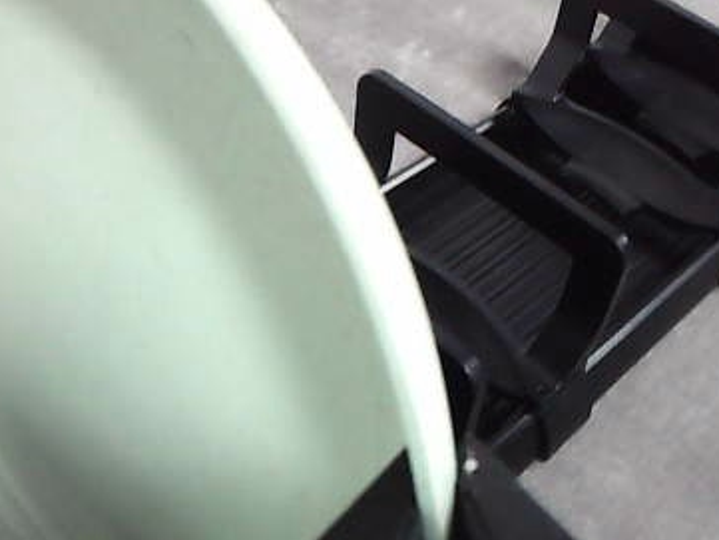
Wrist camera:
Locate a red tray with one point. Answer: I can't tell, because I don't see any red tray.
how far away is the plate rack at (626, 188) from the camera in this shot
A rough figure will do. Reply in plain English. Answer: Somewhere near 35 cm.
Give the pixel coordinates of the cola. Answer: The camera can't see the cola from here.
